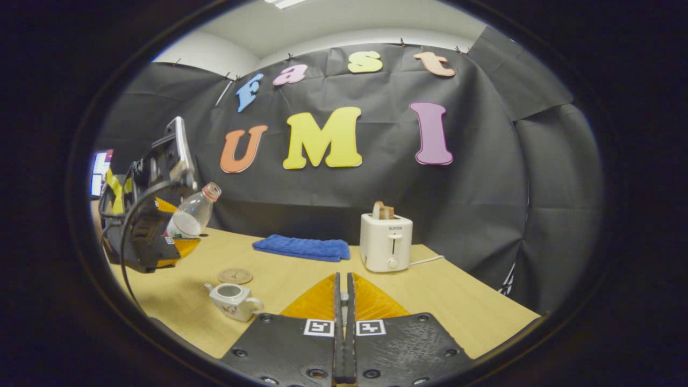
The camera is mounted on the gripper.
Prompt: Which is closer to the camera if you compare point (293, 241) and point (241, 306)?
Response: Point (241, 306).

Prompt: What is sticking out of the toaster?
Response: Slices of bread.

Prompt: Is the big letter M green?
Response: No, it's yellow.

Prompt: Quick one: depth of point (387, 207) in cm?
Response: 54.7 centimetres.

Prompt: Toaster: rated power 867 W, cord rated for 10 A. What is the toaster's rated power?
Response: 867 W.

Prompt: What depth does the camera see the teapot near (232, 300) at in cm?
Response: 19.0 centimetres.

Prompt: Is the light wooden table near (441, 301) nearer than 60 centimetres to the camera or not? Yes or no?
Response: Yes.

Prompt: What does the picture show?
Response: A fisheye view over a black gripper shows a light wooden table with a toaster, a blue cloth and a small teapot, in front of a black backdrop with colourful letters, while another gripper holds a bottle on the left.

